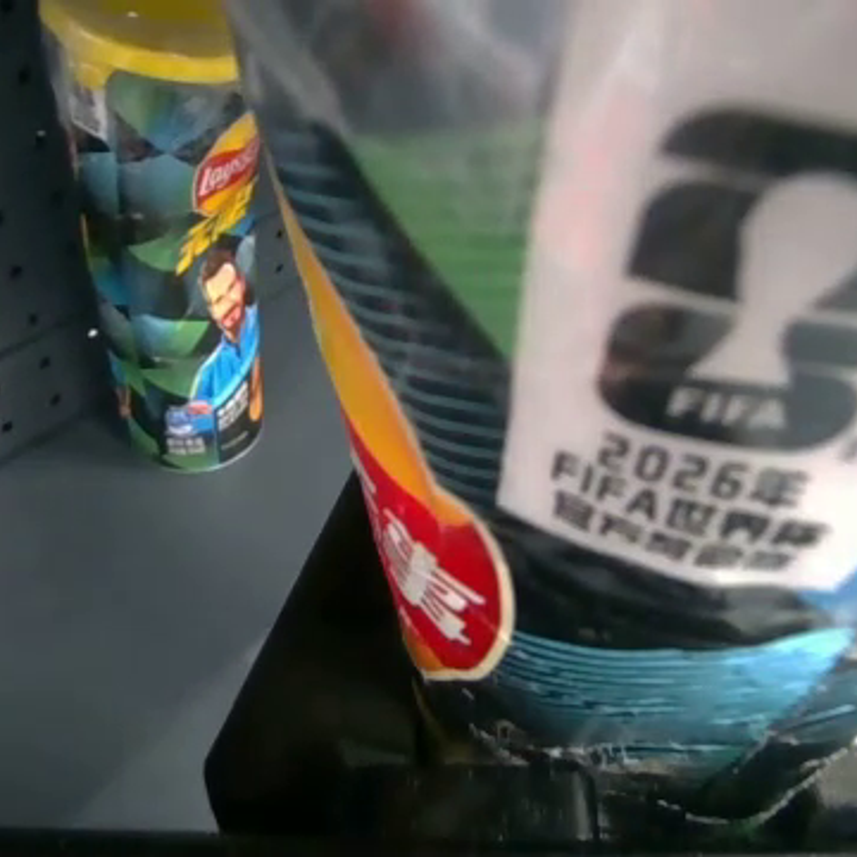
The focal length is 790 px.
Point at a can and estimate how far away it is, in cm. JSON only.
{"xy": [155, 117], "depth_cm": 23.4}
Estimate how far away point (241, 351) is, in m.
0.333
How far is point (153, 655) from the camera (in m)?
0.310
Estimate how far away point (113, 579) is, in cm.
32.8
